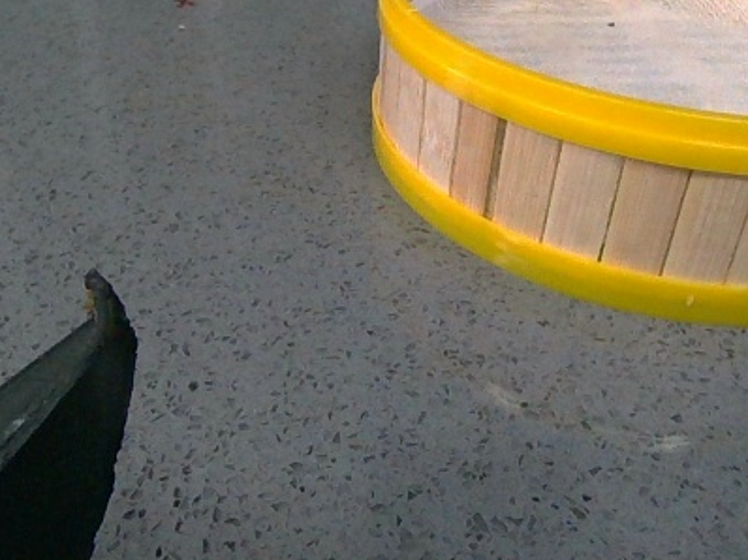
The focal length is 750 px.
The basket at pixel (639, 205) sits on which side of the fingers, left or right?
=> right
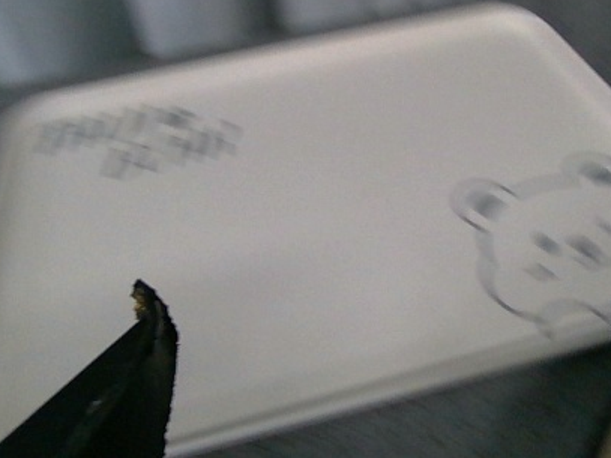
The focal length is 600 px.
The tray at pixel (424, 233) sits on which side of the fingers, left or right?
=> right
